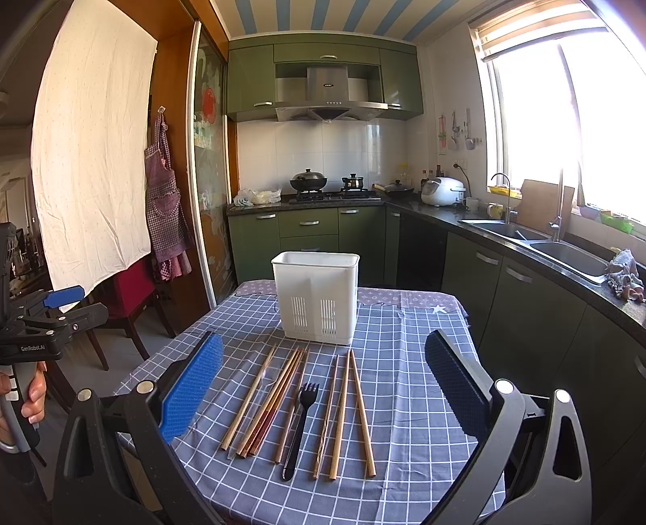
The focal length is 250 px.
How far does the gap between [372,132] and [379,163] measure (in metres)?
0.341

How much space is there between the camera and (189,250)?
4.446 ft

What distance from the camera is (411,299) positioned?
1.923ft

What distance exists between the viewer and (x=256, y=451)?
0.773 ft

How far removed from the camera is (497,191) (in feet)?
4.143

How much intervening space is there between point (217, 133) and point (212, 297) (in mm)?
1238

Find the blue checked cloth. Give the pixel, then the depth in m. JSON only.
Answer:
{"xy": [411, 383], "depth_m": 0.336}

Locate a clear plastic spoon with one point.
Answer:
(263,389)

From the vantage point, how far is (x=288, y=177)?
228.9cm

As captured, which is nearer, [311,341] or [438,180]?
[311,341]

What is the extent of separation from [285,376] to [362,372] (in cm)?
12.3

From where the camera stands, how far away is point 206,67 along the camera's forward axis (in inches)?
46.76

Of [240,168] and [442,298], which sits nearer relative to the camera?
[442,298]

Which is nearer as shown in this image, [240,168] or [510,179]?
[510,179]

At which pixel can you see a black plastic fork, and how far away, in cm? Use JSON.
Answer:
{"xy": [300, 428], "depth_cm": 27.5}

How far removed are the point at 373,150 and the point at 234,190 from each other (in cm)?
141.1

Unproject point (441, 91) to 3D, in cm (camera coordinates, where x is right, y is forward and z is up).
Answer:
(103.9, 156.8, 150.9)

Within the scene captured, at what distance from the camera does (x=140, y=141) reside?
39.82 inches

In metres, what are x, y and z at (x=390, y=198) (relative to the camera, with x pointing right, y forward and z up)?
(0.588, 2.000, 0.577)

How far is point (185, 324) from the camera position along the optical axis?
5.113ft

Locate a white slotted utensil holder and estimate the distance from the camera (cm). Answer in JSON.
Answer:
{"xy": [317, 297], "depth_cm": 41.4}
